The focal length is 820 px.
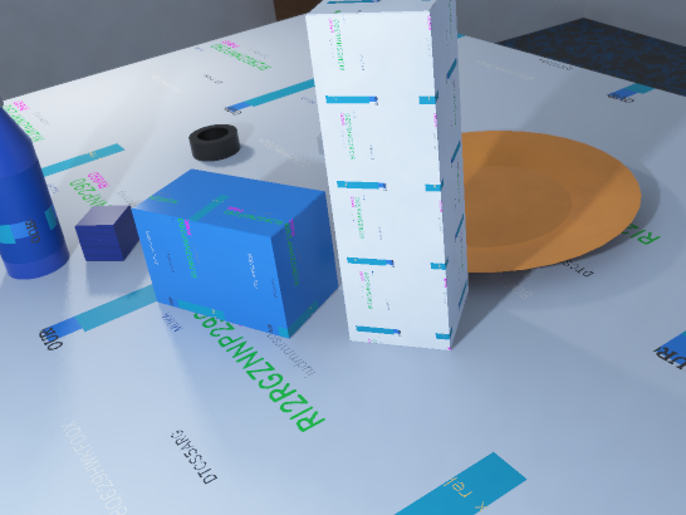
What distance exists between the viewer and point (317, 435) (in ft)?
1.558

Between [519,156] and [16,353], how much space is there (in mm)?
444

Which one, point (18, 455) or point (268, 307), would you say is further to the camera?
point (268, 307)

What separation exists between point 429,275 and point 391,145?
0.088m

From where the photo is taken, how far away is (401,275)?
504 millimetres

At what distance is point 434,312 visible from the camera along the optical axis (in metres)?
0.512

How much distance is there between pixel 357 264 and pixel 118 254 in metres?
0.247

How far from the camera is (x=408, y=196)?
0.473 metres

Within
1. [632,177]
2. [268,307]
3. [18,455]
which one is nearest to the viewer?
[18,455]

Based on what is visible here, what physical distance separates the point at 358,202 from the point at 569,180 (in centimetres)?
27.3

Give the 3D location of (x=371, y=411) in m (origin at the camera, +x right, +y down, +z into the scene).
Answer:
(0.017, 0.091, 0.486)

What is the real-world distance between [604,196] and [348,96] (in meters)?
0.287

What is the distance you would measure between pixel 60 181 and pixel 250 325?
355 millimetres

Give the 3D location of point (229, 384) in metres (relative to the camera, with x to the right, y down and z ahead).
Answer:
(-0.072, 0.081, 0.522)

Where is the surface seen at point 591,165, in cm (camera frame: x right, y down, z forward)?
(21.0, -7.8, 69.3)

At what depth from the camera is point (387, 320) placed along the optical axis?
20.74 inches

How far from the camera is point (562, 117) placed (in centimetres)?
81.4

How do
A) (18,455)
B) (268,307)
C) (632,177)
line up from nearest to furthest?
(18,455) < (268,307) < (632,177)

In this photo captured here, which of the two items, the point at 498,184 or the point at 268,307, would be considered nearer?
the point at 268,307

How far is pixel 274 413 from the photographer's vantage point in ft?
1.622

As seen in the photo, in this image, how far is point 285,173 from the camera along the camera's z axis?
77.6 cm

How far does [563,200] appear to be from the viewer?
2.180ft
